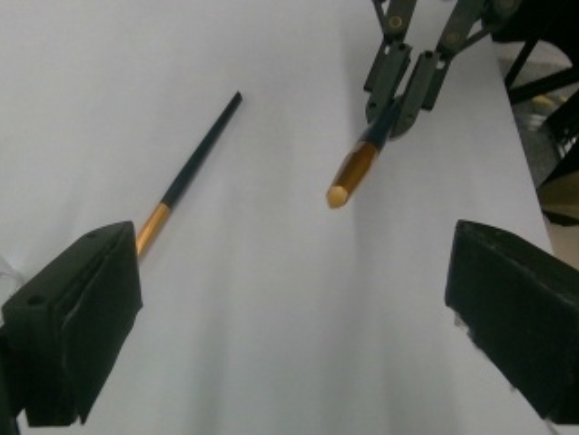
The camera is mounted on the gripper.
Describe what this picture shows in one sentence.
Two slim dark sticks with gold-coloured ends are seen over a white surface, one lying on it and the other held by a black robotic gripper at the top, with two thick black gripper fingers at the sides of the view.

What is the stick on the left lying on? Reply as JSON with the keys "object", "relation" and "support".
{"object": "dark and gold stick on the left", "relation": "on", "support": "white surface"}

How far is the point at x=433, y=196 beyond the point at x=205, y=339 as seen from the camera? Measure in m. Digits only.
0.077

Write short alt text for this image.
A black robotic gripper holding a dark and gold stick over a white surface, with a similar stick lying nearby.

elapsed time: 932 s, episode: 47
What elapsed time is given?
The elapsed time is 932 s.

Seen from the camera, which is farther off, the point at x=531, y=234 or the point at x=189, y=352?
point at x=531, y=234

Guess how far the point at x=500, y=328 is from the lens. Measure in m. Digits only.
0.081

Which one's nearer, the point at x=424, y=118 or the thin brush @ x=364, y=153?
thin brush @ x=364, y=153

